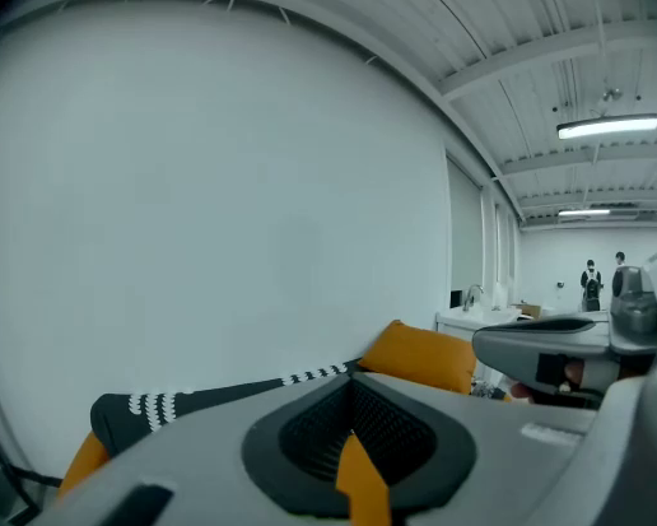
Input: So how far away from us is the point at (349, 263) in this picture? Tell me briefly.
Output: Roughly 915 mm from the viewpoint.
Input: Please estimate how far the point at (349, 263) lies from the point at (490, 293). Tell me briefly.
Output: Close to 2594 mm.
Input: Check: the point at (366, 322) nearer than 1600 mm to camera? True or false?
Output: true
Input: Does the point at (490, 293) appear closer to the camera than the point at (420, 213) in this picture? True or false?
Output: false
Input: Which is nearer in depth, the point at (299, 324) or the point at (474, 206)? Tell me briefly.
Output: The point at (299, 324).
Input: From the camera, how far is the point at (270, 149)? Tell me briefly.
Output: It's 739 mm away.
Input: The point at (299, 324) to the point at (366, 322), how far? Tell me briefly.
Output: Straight line: 368 mm.
